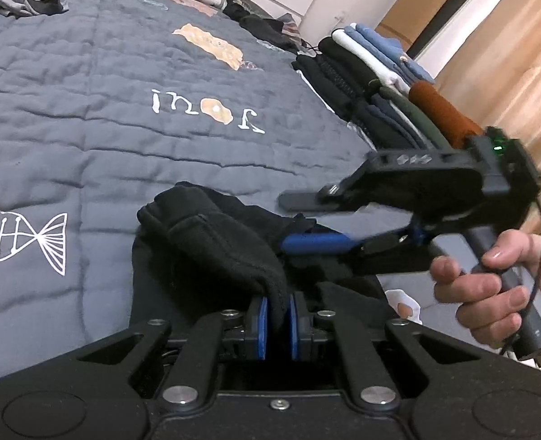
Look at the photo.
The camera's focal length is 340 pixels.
The point at (11,110) is at a depth of 9.9 inches.
Checking the quilted grey bed @ (45,108) against the black garment @ (221,252), the one with less depth is the black garment.
The depth of the point at (375,83) exceeds that of the point at (515,347) by 25.5 inches.
The depth of the point at (485,215) is 8.3 inches.
The point at (466,256) sits 8.3 inches from the camera.
The distance from the camera to the point at (305,40) comes out to 72.5 inches.
